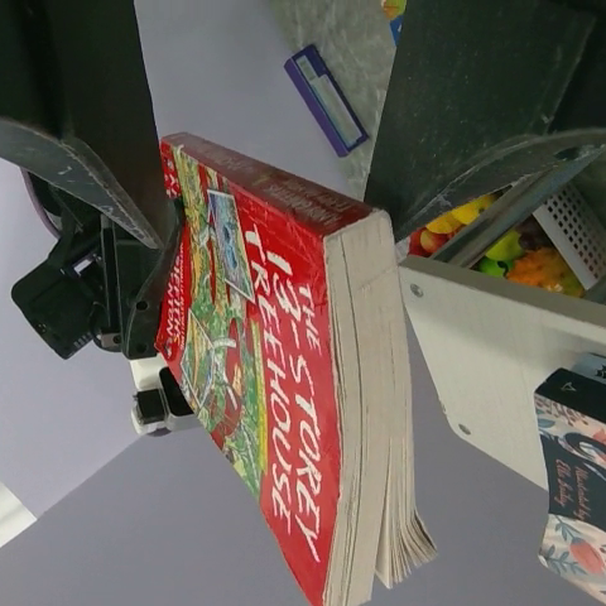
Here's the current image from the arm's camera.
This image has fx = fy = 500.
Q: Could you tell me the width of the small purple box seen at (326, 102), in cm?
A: roughly 6.0 centimeters
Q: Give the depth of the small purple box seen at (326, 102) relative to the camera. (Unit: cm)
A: roughly 84.2 centimeters
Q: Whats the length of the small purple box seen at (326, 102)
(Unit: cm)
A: roughly 18.7 centimeters
